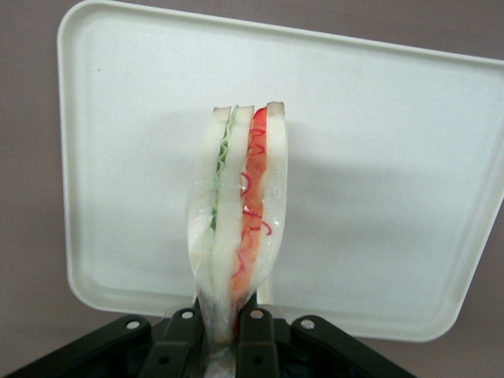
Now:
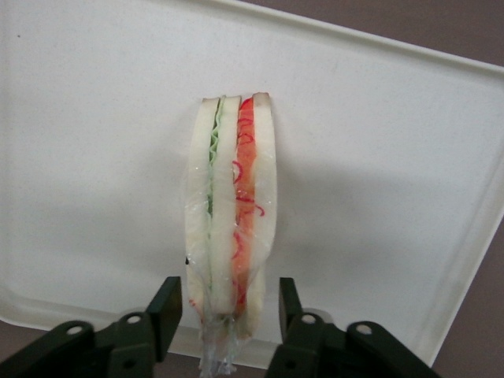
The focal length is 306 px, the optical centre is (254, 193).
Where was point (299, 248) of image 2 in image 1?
[337, 226]
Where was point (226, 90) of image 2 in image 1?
[270, 98]
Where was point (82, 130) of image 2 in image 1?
[151, 141]
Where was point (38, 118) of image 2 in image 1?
[115, 134]
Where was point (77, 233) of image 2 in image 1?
[149, 228]
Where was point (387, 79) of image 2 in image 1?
[403, 78]
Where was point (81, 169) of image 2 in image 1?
[151, 174]
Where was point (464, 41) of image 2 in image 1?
[465, 41]
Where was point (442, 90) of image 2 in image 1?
[450, 83]
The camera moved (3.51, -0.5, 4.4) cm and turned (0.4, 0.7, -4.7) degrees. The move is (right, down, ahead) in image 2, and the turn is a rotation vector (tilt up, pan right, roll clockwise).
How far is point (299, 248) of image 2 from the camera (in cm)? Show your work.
Match in image 1: (337, 226)
Lens distortion: small
Corrected for the turn = (337, 226) rotated by (-0.4, -0.7, 4.7) degrees = (330, 235)
Shift in x = 330 - 299 = 31 px
Pixels from centre = 330 - 254 = 76 px
Depth = (focal length · move right - pixels from centre · move ahead) / shift = (306 · 3.51 - 76 · 4.4) / 31 = (1074.06 - 334.4) / 31 = 739.66 / 31 = 23.9 cm
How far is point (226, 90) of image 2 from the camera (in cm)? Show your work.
Match in image 1: (270, 98)
Lens distortion: small
Corrected for the turn = (270, 98) rotated by (-0.4, -0.7, 4.7) degrees = (274, 102)
Shift in x = 274 - 226 = 48 px
Pixels from centre = 274 - 254 = 20 px
Depth = (focal length · move right - pixels from centre · move ahead) / shift = (306 · 3.51 - 20 · 4.4) / 48 = (1074.06 - 88) / 48 = 986.06 / 48 = 20.5 cm
